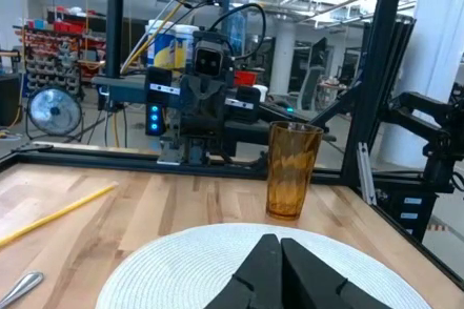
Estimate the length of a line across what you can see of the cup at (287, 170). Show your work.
Physical size ≈ 6.5 cm
Opposite edges: (268, 168), (311, 173)
Size in the image = √((311 - 268)² + (173 - 168)²) = 43 px
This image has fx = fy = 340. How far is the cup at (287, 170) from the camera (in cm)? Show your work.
Distance = focal length × physical size / size in the image = 340 × 6.5 / 43 = 51.4 cm
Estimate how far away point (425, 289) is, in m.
0.378
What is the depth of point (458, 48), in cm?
349.8
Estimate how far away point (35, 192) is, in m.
0.482
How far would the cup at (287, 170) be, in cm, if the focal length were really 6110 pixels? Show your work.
Distance = focal length × physical size / size in the image = 6110 × 6.5 / 43 = 923.6 cm
